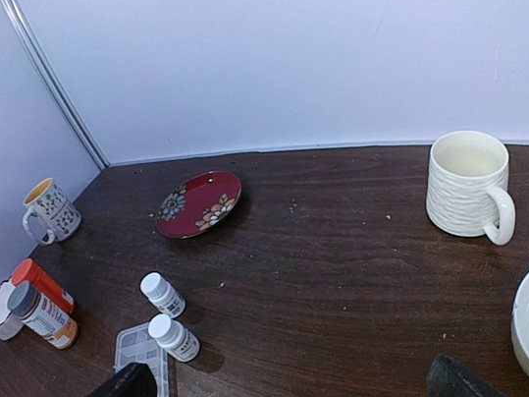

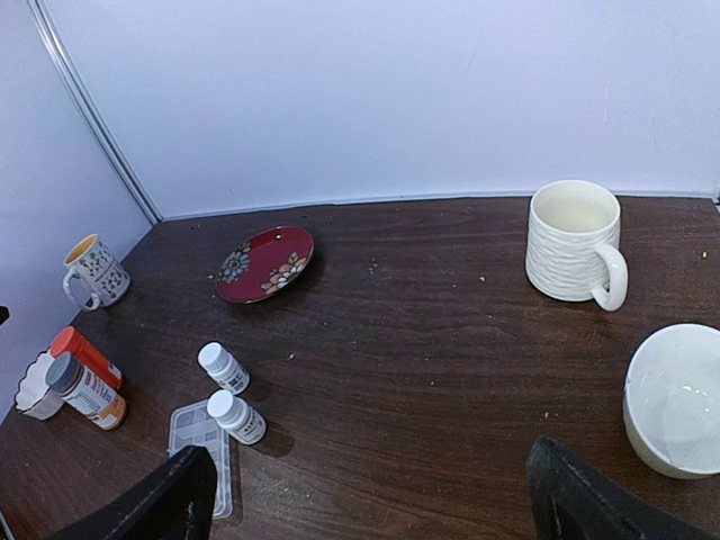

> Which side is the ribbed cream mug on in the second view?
right
